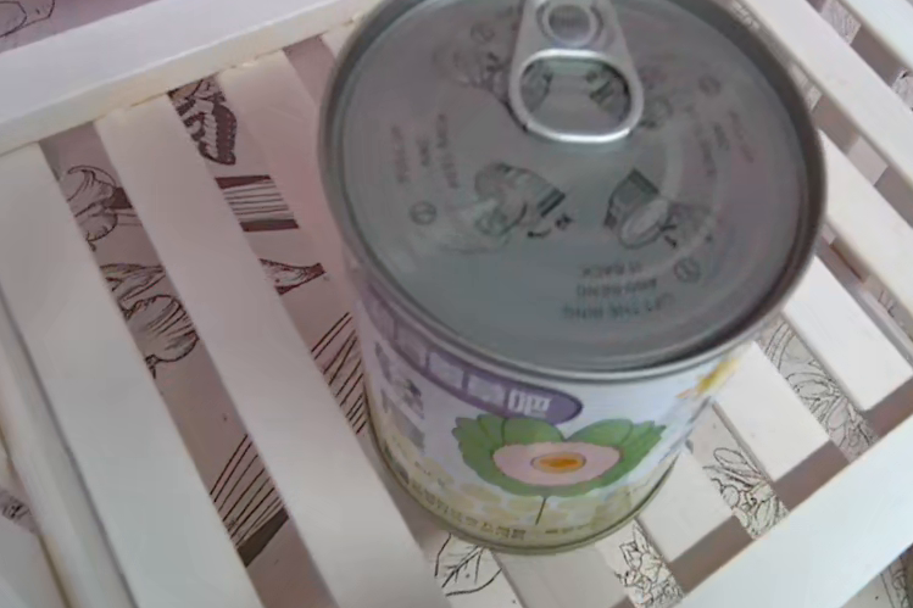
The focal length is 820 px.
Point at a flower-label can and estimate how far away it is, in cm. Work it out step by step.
Position in the image: (569, 139)
Endpoints: (355, 285), (821, 195)
Apparent size = sqrt((821 - 355)^2 + (285 - 195)^2) = 475 px
Physical size ≈ 6.9 cm
Depth = focal length * physical size / apparent size = 820 * 6.9 / 475 = 11.9 cm
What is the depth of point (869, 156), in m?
0.239
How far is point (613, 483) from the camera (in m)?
0.142
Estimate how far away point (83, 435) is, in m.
0.173
